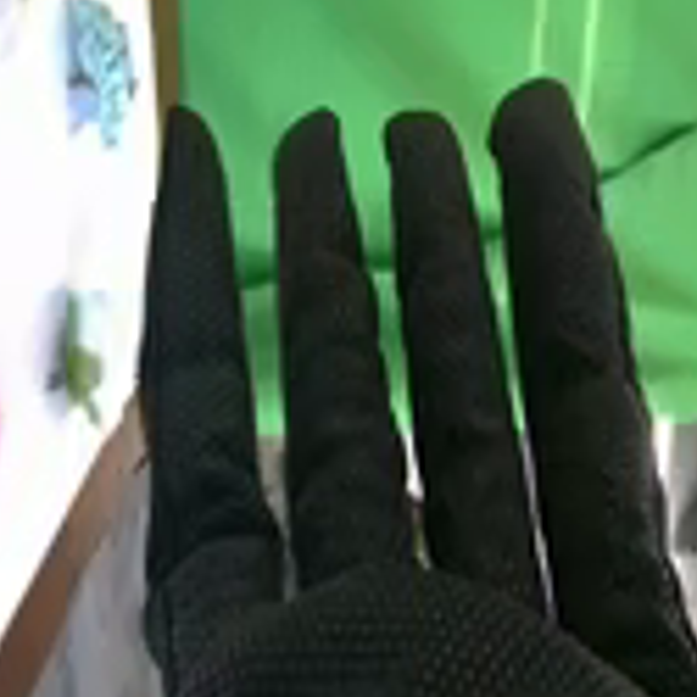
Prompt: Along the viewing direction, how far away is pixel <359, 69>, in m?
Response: 1.42 m

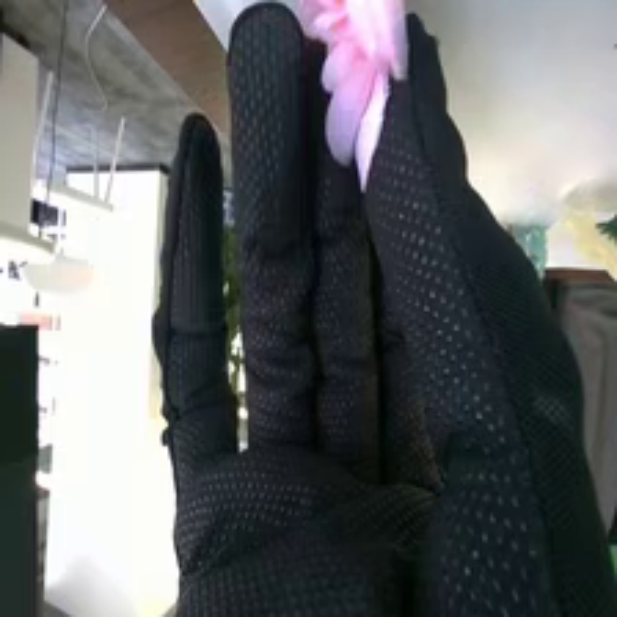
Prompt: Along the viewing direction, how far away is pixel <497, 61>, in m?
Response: 0.10 m

